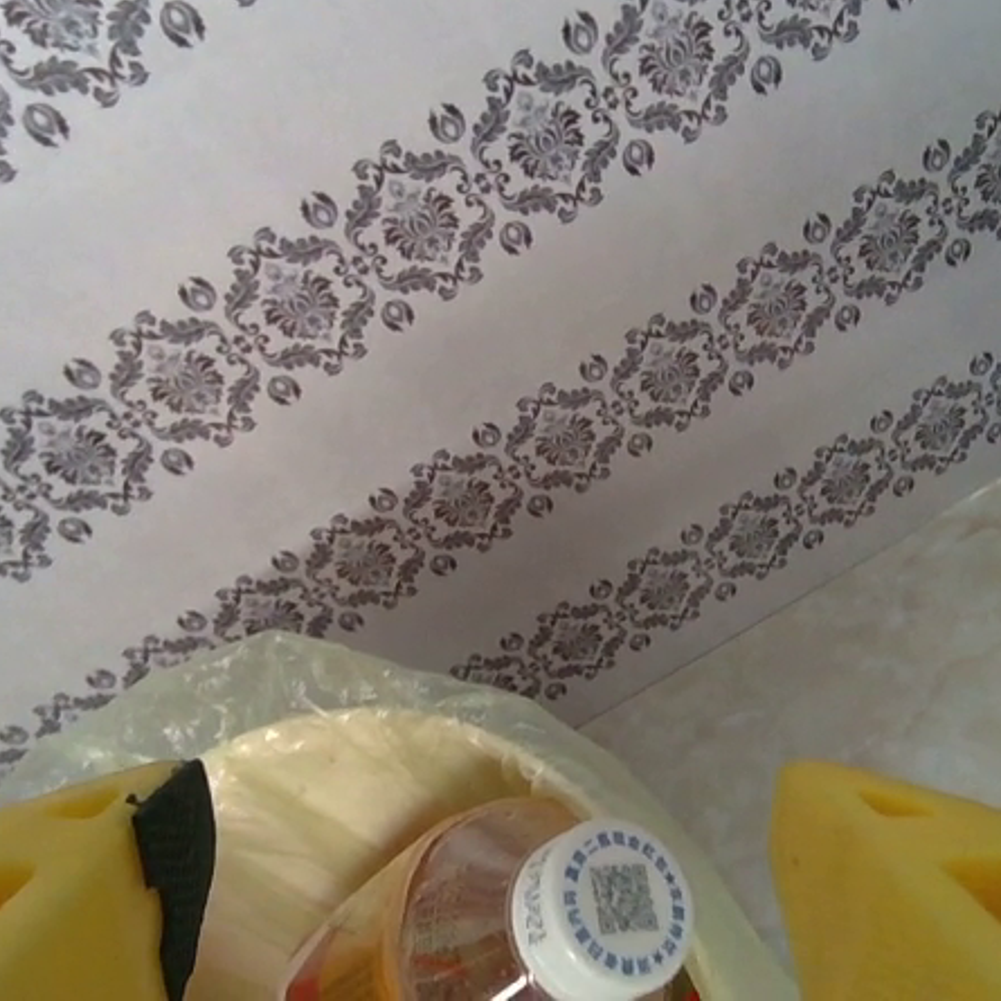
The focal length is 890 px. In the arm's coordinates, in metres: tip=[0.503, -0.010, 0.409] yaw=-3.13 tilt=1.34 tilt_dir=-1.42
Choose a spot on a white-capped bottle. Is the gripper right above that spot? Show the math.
White-capped bottle: pixel (603, 907)
Where the gripper would land: below the image
Offset right in the image ≈ -0.021 m
Offset up in the image ≈ 0.020 m
Image right, in the arm's axes = (cos(yaw), sin(yaw)) = (cos(-3.13), sin(-3.13)) = (-1.000, -0.012)
Image up, in the arm's axes = (-sin(yaw), cos(yaw)) = (0.012, -1.000)
Move = offset right * image right + offset up * image up = -0.021 * (-1.000, -0.012) + 0.020 * (0.012, -1.000) = (0.021, -0.020) m
New position = tip + move = (0.503, -0.010) + (0.021, -0.020) = (0.524, -0.030) m
Length of the move = sqrt(0.021^2 + (-0.020)^2) = 0.029 m
Lined up (within 0.02 m)? 0.029 >= 0.02, so no
